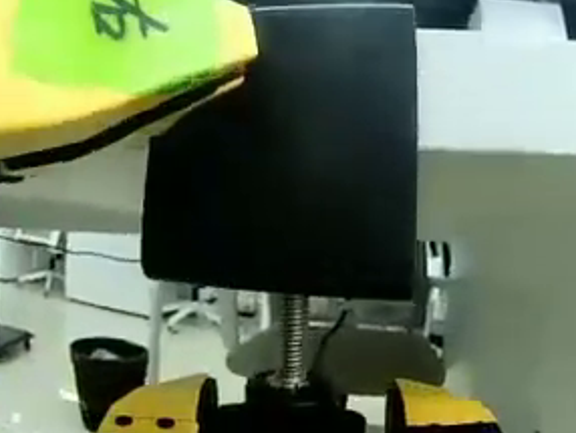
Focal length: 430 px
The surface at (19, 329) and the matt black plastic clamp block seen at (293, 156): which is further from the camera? The surface at (19, 329), I'd say.
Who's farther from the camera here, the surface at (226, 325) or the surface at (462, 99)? I think the surface at (226, 325).
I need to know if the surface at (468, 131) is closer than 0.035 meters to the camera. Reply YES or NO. NO.
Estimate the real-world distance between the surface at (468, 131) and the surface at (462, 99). Roughly 0.006 meters.
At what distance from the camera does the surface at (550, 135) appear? Estimated at 0.068 meters.
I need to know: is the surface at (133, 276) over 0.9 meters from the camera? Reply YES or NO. YES.
